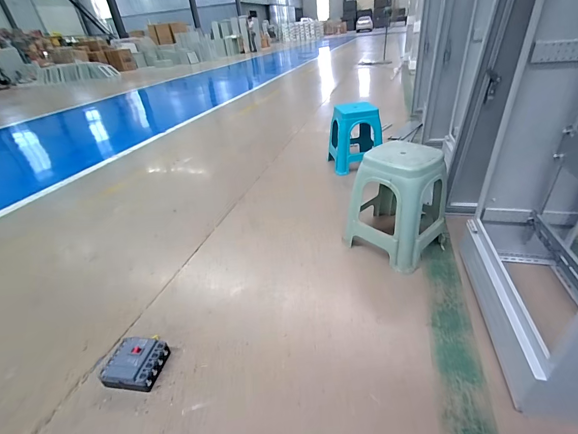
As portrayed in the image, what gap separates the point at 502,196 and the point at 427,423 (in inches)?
36.12

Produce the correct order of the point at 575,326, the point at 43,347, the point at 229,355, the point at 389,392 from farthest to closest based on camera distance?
the point at 43,347
the point at 229,355
the point at 389,392
the point at 575,326

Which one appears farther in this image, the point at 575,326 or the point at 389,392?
the point at 389,392

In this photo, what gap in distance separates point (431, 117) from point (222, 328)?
2.042 meters

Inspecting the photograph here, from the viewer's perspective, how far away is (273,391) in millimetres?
929

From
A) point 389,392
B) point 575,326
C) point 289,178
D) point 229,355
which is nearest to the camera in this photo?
point 575,326

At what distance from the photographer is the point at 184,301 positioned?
123.2cm

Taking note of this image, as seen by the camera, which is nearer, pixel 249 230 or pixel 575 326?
pixel 575 326

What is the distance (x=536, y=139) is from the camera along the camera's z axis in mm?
1010

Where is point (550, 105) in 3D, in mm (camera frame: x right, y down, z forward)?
(865, -367, 926)

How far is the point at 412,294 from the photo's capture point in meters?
1.171

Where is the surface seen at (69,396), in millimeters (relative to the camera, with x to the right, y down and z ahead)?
(-674, 553, 935)

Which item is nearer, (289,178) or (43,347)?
(43,347)

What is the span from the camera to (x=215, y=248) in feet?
4.985

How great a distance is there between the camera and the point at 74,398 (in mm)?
931

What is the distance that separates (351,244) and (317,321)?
455 mm

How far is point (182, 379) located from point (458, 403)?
0.842 metres

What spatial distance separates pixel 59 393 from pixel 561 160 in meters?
1.824

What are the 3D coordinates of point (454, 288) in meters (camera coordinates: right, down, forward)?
(0.676, 0.289, 1.171)

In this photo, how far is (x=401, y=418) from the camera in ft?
2.689

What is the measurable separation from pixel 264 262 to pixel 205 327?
1.321 feet

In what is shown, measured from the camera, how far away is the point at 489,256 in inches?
40.73

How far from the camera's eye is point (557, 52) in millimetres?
847
